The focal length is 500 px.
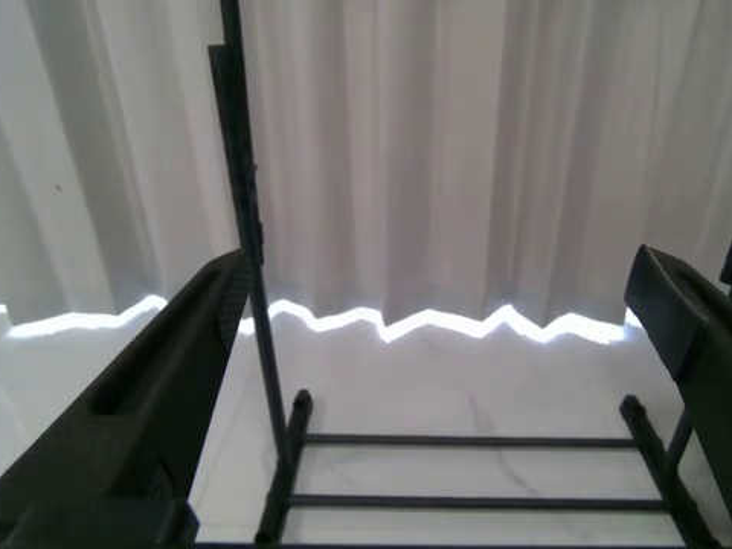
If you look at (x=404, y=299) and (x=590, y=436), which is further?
(x=404, y=299)

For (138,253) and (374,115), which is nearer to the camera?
(374,115)

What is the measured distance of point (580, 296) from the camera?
1.356 metres

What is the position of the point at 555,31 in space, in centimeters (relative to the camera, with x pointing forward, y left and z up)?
(104.9, -41.2, 52.8)

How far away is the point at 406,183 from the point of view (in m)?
1.248

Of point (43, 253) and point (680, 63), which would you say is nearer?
point (680, 63)

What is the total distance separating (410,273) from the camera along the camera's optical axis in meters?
1.364

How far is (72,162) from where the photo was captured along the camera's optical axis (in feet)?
4.145

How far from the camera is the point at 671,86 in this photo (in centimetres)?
106.8

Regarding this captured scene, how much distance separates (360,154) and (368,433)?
662 millimetres

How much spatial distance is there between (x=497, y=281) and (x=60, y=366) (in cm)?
110.9

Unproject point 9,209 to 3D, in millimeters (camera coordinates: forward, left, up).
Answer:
(1362, 930, 170)

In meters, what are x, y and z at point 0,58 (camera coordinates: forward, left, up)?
(1.174, 0.819, 0.486)

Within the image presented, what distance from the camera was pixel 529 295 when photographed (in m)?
1.353

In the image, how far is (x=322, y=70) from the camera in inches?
45.43

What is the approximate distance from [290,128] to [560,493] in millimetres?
1002

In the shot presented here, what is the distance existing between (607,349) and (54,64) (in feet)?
4.901

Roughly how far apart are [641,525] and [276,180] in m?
1.096

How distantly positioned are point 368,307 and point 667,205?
831 mm

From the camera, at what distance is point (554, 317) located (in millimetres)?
1362

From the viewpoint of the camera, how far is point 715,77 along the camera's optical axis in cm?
105.6
